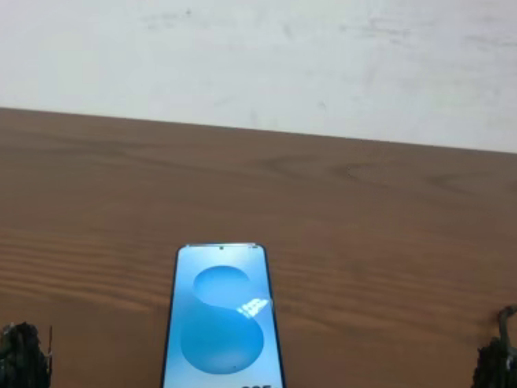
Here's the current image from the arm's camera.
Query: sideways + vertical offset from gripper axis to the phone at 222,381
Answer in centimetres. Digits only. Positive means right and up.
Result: (-2.3, -14.1)
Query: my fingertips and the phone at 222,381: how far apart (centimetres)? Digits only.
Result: 19.1
